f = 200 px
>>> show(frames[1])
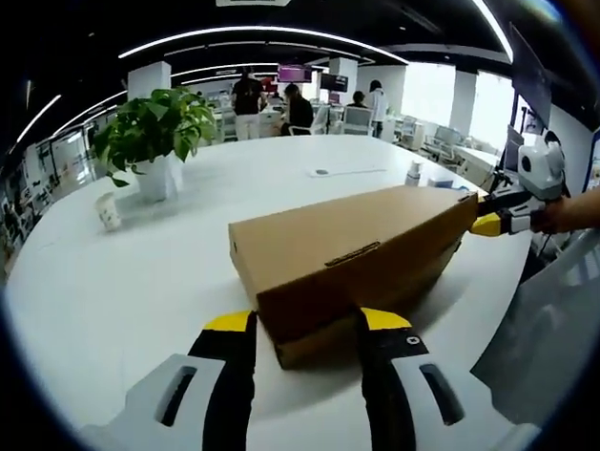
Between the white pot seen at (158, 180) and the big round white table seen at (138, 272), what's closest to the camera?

big round white table

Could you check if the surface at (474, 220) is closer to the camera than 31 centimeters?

Yes

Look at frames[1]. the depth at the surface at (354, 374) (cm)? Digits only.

16.7

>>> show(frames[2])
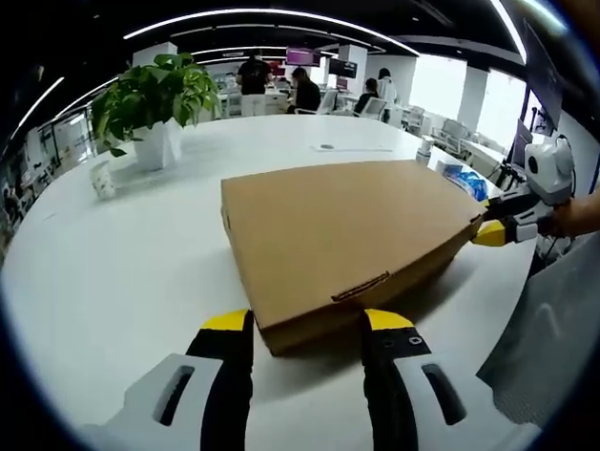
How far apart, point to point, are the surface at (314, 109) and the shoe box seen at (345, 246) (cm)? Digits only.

282.2

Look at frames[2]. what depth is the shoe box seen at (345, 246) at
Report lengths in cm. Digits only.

12.2

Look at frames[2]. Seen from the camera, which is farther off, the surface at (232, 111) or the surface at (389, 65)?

surface at (389, 65)

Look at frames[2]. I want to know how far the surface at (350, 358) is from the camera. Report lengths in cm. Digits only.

14.9

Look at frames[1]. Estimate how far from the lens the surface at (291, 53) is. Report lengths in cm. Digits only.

479.8

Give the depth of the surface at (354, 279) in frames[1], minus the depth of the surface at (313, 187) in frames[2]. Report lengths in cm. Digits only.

-6.6

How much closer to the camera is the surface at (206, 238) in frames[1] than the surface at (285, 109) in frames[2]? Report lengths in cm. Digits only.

242.3

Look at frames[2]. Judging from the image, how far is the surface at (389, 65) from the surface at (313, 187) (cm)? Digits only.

712.1

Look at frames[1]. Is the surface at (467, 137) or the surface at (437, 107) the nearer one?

surface at (467, 137)

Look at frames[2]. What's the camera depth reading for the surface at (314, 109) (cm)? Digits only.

244.1

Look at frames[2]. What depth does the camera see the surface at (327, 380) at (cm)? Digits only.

13.3

